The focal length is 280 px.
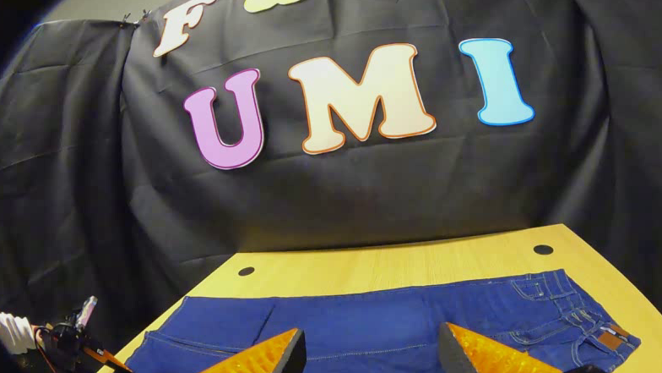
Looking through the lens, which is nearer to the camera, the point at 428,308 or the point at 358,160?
the point at 428,308

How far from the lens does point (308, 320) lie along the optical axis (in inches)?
19.37

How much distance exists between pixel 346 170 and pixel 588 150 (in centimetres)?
84.9

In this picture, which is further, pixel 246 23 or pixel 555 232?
pixel 246 23

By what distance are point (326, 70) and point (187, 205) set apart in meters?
0.699

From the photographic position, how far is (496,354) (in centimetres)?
8.5

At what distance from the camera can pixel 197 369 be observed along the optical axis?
350mm

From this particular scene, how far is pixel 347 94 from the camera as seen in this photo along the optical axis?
761 mm

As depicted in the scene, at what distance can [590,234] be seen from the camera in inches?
23.76

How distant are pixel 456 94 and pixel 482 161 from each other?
23.9 cm

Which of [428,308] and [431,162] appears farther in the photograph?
[431,162]

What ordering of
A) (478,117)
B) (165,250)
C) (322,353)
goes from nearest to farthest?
(322,353) → (478,117) → (165,250)

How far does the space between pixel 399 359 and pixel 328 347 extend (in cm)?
13.1

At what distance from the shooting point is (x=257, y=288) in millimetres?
674

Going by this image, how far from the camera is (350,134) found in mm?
775

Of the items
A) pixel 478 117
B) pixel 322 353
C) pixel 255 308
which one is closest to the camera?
pixel 322 353

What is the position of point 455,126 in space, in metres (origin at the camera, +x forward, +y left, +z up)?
(0.708, -0.352, 0.206)

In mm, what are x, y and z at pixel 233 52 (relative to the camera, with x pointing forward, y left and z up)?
(778, 349, 527)

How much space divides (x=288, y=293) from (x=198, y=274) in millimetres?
555

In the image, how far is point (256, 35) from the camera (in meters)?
0.765

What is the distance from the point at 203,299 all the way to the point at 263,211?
0.377 meters

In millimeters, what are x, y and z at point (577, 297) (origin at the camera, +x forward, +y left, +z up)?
(305, -461, -226)

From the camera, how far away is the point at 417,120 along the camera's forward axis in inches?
28.83
